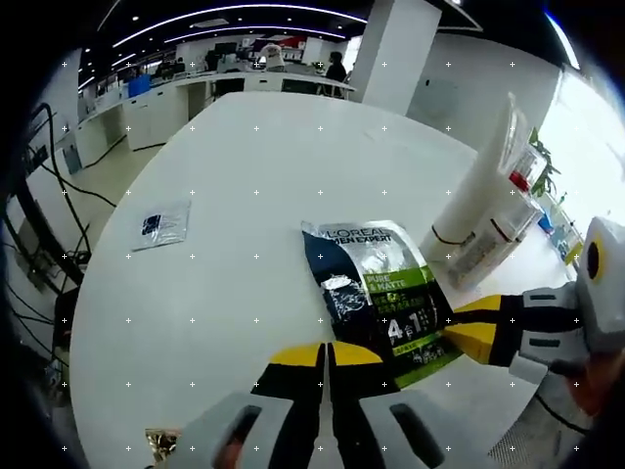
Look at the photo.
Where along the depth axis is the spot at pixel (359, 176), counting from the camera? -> Measured from the camera, the spot at pixel (359, 176) is 29.0 cm away.
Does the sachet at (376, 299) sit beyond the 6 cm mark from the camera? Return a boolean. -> true
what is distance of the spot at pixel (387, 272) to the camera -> The camera is separated from the spot at pixel (387, 272) by 17.0 cm.
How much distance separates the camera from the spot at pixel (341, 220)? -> Along the camera's viewing axis, the spot at pixel (341, 220) is 21.6 cm out.
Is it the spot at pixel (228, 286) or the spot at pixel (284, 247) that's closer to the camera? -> In this photo, of the spot at pixel (228, 286) and the spot at pixel (284, 247), the one closer to the camera is the spot at pixel (228, 286).
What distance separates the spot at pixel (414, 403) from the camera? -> In camera coordinates, the spot at pixel (414, 403) has a depth of 4.3 cm.
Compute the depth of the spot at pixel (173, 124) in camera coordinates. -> The range from the camera to the spot at pixel (173, 124) is 172.3 cm.
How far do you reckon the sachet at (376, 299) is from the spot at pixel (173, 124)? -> The straight-line distance between the sachet at (376, 299) and the spot at pixel (173, 124) is 263.6 cm.
